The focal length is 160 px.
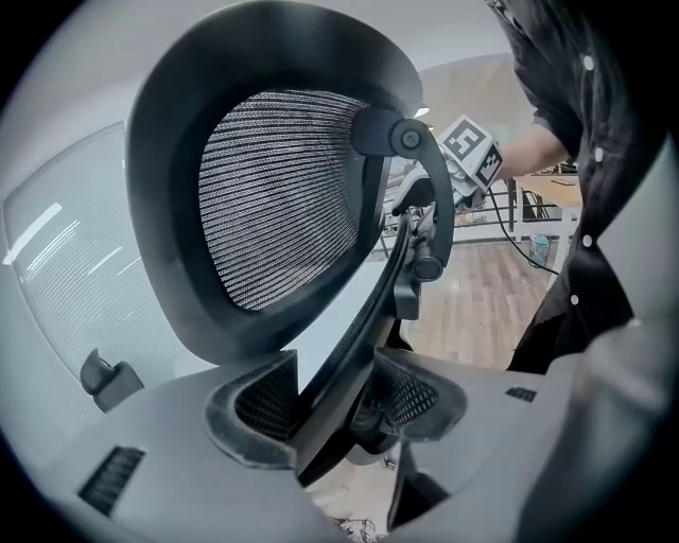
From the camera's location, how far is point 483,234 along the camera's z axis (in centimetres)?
142.7

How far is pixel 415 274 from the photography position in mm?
136

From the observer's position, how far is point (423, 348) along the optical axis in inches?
34.25

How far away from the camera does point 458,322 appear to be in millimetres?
877

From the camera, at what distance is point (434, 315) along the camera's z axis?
102.3cm

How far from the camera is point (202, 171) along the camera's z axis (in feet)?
0.226

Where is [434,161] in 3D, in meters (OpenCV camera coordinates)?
(0.076, -0.088, 0.101)

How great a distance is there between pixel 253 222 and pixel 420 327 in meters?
1.176

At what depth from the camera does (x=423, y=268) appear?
13.5 centimetres

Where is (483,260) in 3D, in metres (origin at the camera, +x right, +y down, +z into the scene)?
(1.336, -0.103, 1.178)

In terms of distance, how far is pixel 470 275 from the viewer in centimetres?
113.2

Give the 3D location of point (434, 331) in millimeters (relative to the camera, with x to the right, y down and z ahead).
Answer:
(631, 396, 925)

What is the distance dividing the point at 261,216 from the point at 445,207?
14.4 centimetres

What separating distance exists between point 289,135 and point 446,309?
1279 mm

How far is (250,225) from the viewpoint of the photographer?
0.326 ft

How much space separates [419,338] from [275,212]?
1.118 m
